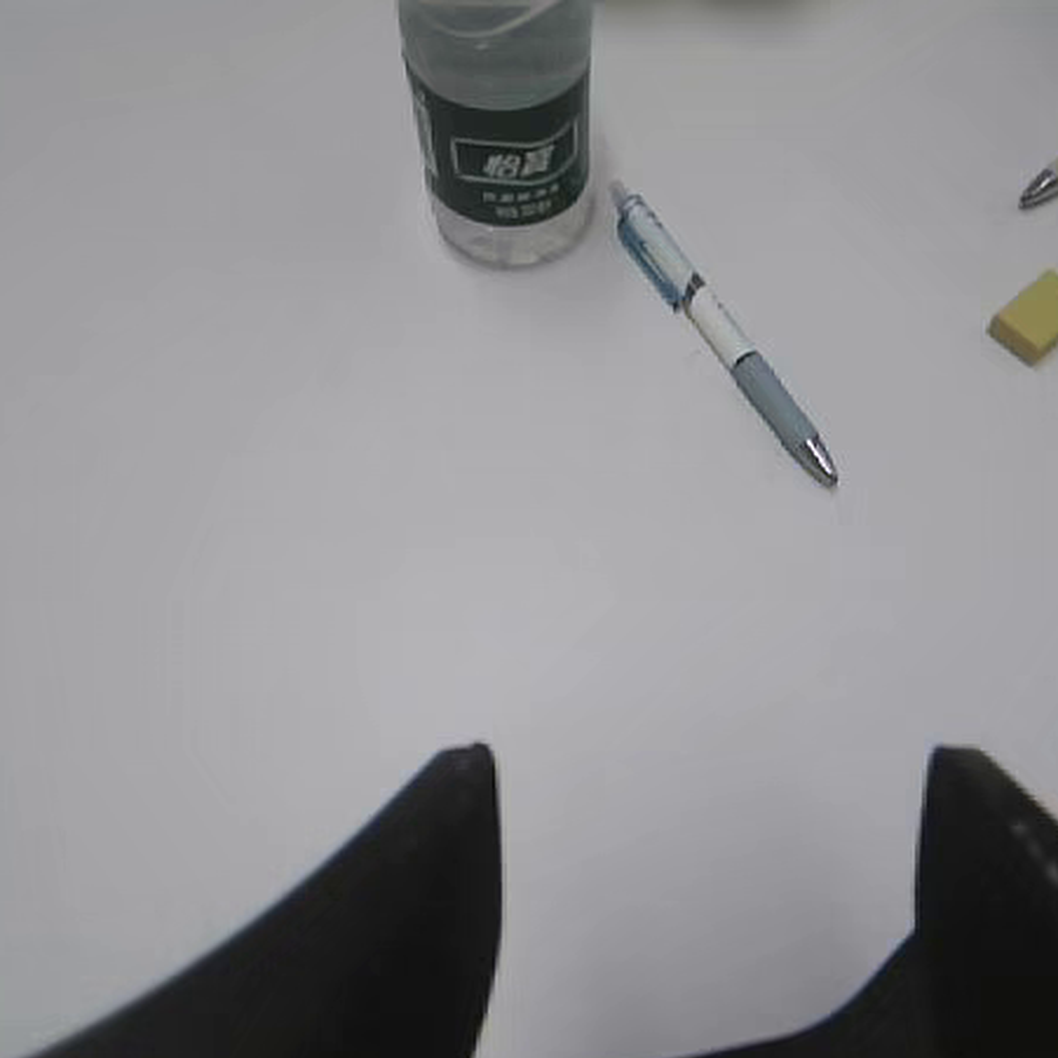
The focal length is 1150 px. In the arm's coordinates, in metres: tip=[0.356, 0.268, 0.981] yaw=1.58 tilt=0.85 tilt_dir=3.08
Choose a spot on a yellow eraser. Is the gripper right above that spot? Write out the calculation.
Yellow eraser: pixel (1052, 306)
Spot straight below the gripper: (631, 1023)
Offset right in the image ≈ 0.145 m
Offset up in the image ≈ 0.240 m
Image right, in the arm's axes = (cos(yaw), sin(yaw)) = (cos(1.58), sin(1.58)) = (-0.009, 1.000)
Image up, in the arm's axes = (-sin(yaw), cos(yaw)) = (-1.000, -0.009)
Move = offset right × image right + offset up × image up = 0.145 × (-0.009, 1.000) + 0.240 × (-1.000, -0.009) = (-0.241, 0.143) m
Goal = tip + move = (0.356, 0.268) + (-0.241, 0.143) = (0.115, 0.411) m
Distance to move = √((-0.241)² + 0.143²) = 0.280 m
Lined up (within 0.02 m)? 0.280 ≥ 0.02, so no
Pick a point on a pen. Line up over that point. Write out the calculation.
Pen: pixel (646, 240)
Spot straight below the gripper: (631, 1023)
Offset right in the image ≈ -0.002 m
Offset up in the image ≈ 0.265 m
Image right, in the arm's axes = (cos(yaw), sin(yaw)) = (cos(1.58), sin(1.58)) = (-0.009, 1.000)
Image up, in the arm's axes = (-sin(yaw), cos(yaw)) = (-1.000, -0.009)
Move = offset right × image right + offset up × image up = -0.002 × (-0.009, 1.000) + 0.265 × (-1.000, -0.009) = (-0.265, -0.004) m
Goal = tip + move = (0.356, 0.268) + (-0.265, -0.004) = (0.091, 0.264) m
Distance to move = √((-0.265)² + (-0.004)²) = 0.265 m
Lined up to begin with (within 0.02 m)? 0.265 ≥ 0.02, so no
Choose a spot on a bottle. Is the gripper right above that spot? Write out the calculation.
Bottle: pixel (500, 69)
Spot straight below the gripper: (631, 1023)
Offset right in the image ≈ -0.048 m
Offset up in the image ≈ 0.247 m
Image right, in the arm's axes = (cos(yaw), sin(yaw)) = (cos(1.58), sin(1.58)) = (-0.009, 1.000)
Image up, in the arm's axes = (-sin(yaw), cos(yaw)) = (-1.000, -0.009)
Move = offset right × image right + offset up × image up = -0.048 × (-0.009, 1.000) + 0.247 × (-1.000, -0.009) = (-0.247, -0.050) m
Goal = tip + move = (0.356, 0.268) + (-0.247, -0.050) = (0.109, 0.218) m
Distance to move = √((-0.247)² + (-0.050)²) = 0.252 m
Lined up (within 0.02 m)? 0.252 ≥ 0.02, so no
